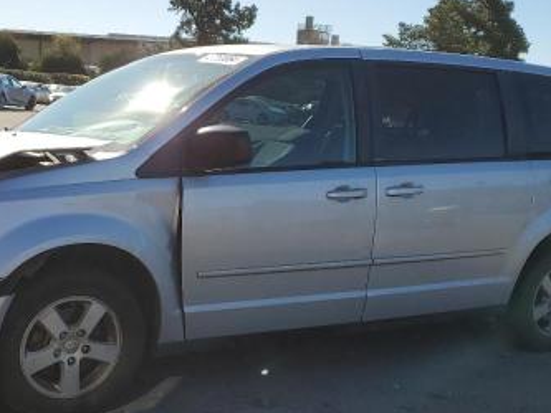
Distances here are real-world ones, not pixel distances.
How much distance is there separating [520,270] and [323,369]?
1436 mm

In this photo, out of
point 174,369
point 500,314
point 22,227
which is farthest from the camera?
point 500,314

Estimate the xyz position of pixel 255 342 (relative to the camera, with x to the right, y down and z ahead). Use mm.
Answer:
(-105, 720, 4584)

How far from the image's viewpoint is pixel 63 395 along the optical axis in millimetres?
3875

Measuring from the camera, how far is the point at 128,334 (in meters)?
4.00

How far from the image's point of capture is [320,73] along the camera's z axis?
4740 millimetres

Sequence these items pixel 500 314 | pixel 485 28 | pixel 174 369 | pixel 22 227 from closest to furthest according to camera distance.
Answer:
1. pixel 22 227
2. pixel 174 369
3. pixel 500 314
4. pixel 485 28

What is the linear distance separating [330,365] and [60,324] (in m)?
1.81

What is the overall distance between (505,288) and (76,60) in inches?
2633

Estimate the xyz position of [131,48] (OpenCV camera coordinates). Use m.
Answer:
(-12.41, -13.58, 75.48)

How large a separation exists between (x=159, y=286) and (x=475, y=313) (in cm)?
223

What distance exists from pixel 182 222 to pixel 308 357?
1477 millimetres

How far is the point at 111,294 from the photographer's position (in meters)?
3.92

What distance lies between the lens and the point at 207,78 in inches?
179

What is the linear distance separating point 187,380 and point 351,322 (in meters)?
0.96

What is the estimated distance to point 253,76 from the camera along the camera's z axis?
4.46m

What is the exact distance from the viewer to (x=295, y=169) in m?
4.49

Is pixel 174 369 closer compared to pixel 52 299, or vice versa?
pixel 52 299

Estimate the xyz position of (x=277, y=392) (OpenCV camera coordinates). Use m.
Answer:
(0.01, 0.97, 4.53)

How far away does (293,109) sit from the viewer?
4.64 meters

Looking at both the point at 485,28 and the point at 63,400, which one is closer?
the point at 63,400

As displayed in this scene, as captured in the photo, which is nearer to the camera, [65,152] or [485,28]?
[65,152]

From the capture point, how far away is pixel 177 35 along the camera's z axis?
229ft
